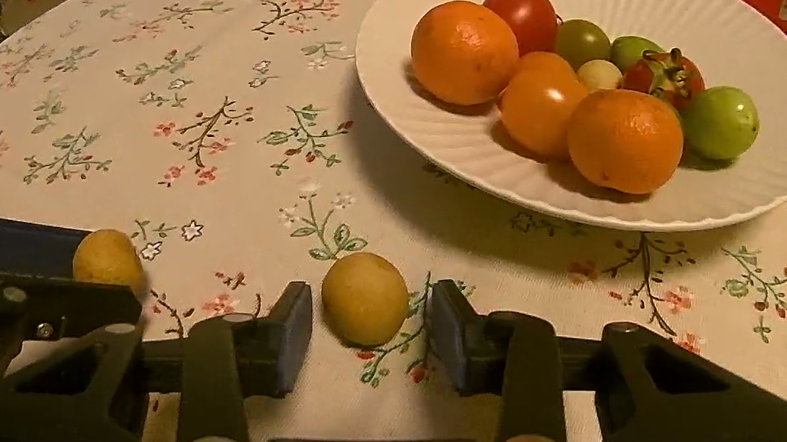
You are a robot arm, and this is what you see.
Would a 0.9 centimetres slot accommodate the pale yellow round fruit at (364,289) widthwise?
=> no
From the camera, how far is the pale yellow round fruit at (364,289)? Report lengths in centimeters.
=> 12.7 centimetres
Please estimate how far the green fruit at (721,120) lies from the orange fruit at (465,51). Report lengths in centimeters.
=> 7.9 centimetres
